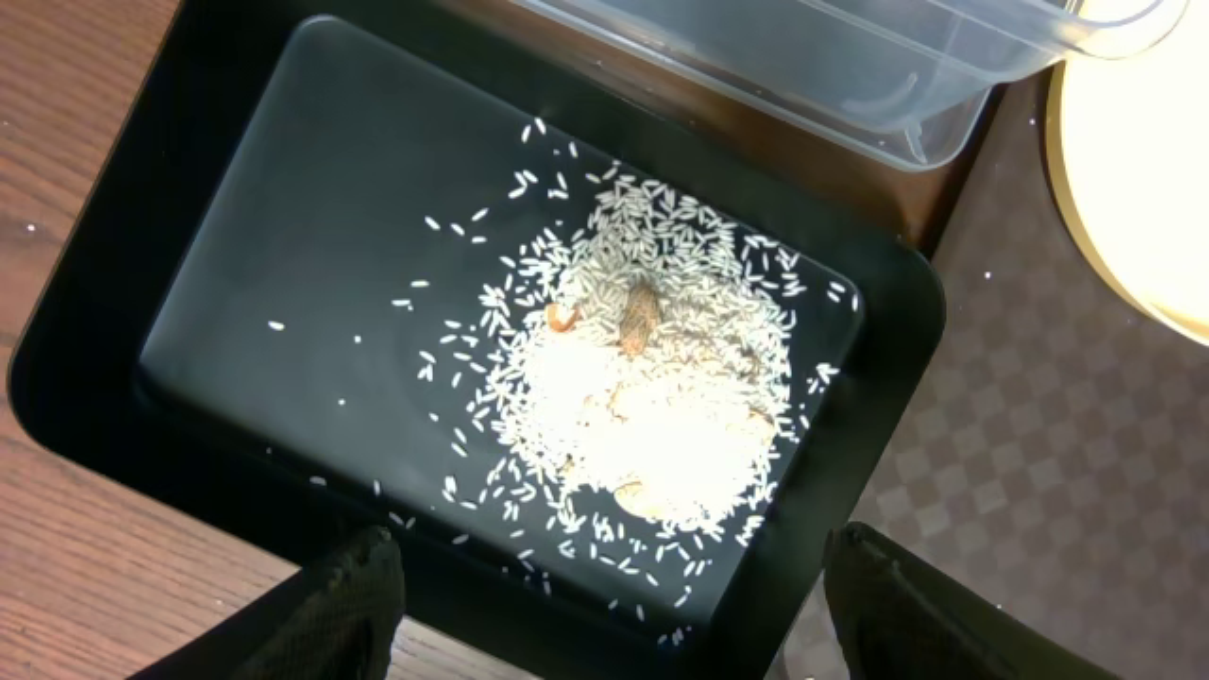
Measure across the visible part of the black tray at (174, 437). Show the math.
True span: about 27.2 cm
Edges: (111, 165), (845, 516)
Span in pixels = sqrt((845 - 111)^2 + (516 - 165)^2) = 814 px
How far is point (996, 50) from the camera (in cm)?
15.6
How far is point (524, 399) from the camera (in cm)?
23.9
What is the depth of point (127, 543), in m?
0.24
